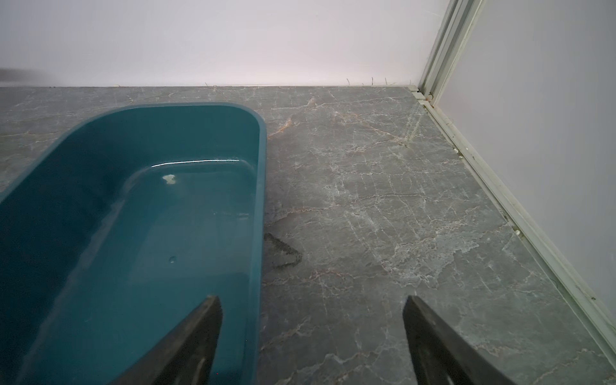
In this image, the depth of the spot at pixel (479, 139) is roughly 11.7 inches.
Of the spot at pixel (60, 111) and the spot at pixel (236, 267), nearest the camera position is the spot at pixel (236, 267).
From the look of it, the spot at pixel (169, 129) is 8.4 inches from the camera.
The depth at the spot at pixel (68, 252) is 6.4 inches.
In this image, the depth of the spot at pixel (415, 110) is roughly 13.5 inches.
From where the picture was taken, the spot at pixel (315, 234) is about 7.7 inches away.
Straight-line distance, the spot at pixel (236, 267) to the spot at pixel (415, 110): 13.0 inches.
